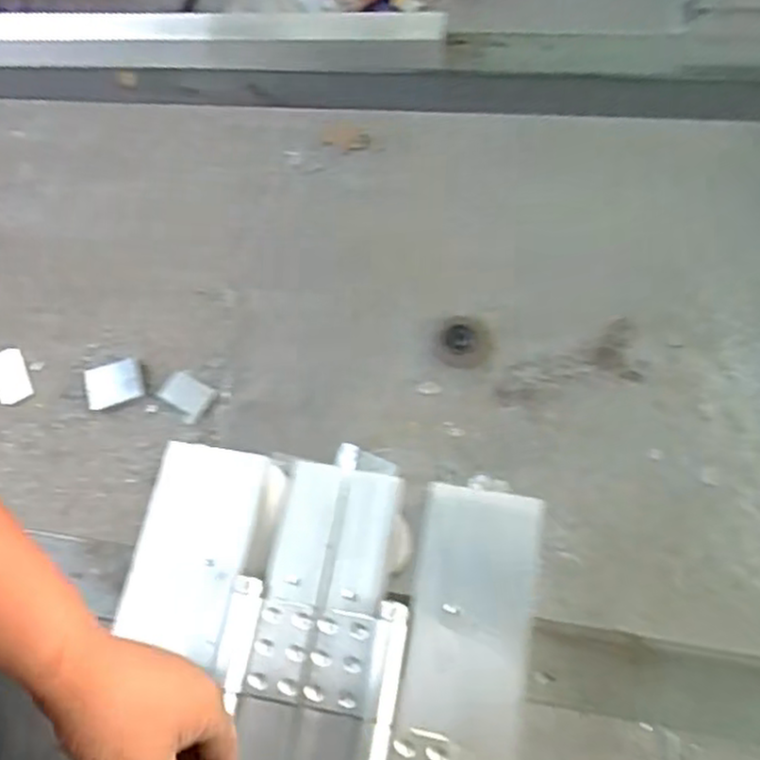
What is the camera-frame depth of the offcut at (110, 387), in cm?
132.5
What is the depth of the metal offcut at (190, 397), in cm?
130.3
